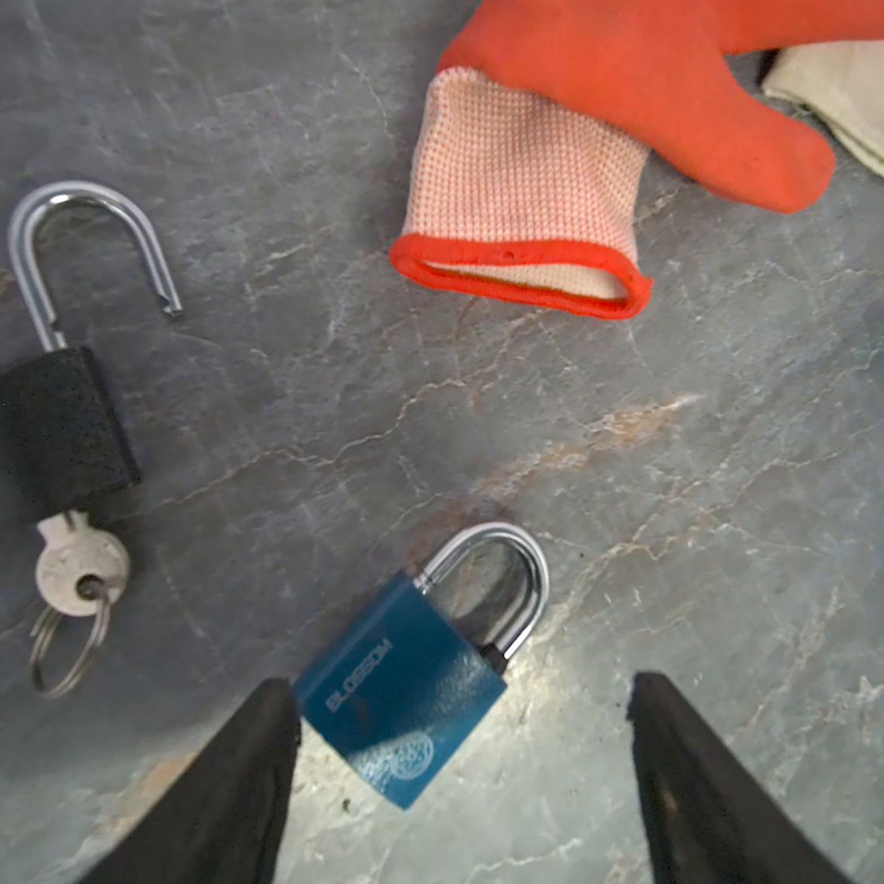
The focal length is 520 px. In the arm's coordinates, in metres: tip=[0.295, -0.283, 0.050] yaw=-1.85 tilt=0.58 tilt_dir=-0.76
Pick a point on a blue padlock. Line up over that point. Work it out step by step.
Blue padlock: at (396, 693)
Where the gripper would land: (420, 665)
Error right in the image ≈ -0.006 m
Error up in the image ≈ -0.005 m
Image right, in the arm's axes = (cos(yaw), sin(yaw)) = (cos(-1.85), sin(-1.85)) = (-0.276, -0.961)
Image up, in the arm's axes = (-sin(yaw), cos(yaw)) = (0.961, -0.276)
Move = error right * image right + error up * image up = -0.006 * (-0.276, -0.961) + (-0.005) * (0.961, -0.276) = (-0.003, 0.007) m
New position = tip + move = (0.295, -0.283) + (-0.003, 0.007) = (0.292, -0.276) m
Distance to move = sqrt((-0.003)^2 + 0.007^2) = 0.008 m
Lined up to begin with (within 0.02 m)? 0.008 < 0.02, so yes
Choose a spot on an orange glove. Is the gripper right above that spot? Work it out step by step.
Orange glove: at (607, 38)
Where the gripper would land: (420, 665)
Error right in the image ≈ 0.036 m
Error up in the image ≈ 0.128 m
Image right, in the arm's axes = (cos(yaw), sin(yaw)) = (cos(-1.85), sin(-1.85)) = (-0.276, -0.961)
Image up, in the arm's axes = (-sin(yaw), cos(yaw)) = (0.961, -0.276)
Move = error right * image right + error up * image up = 0.036 * (-0.276, -0.961) + 0.128 * (0.961, -0.276) = (0.113, -0.070) m
New position = tip + move = (0.295, -0.283) + (0.113, -0.070) = (0.408, -0.353) m
Distance to move = sqrt(0.113^2 + (-0.070)^2) = 0.133 m
Lined up (within 0.02 m)? 0.133 >= 0.02, so no
